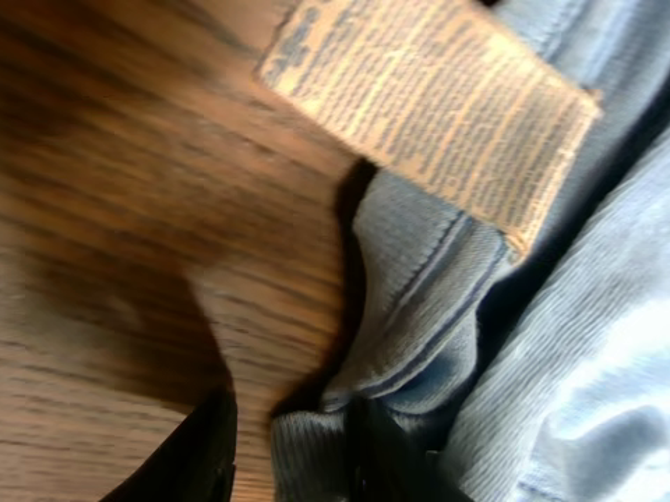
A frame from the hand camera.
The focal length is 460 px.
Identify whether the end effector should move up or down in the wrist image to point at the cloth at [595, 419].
Down.

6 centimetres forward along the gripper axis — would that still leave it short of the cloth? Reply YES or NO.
NO.

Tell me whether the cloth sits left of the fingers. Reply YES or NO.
NO.

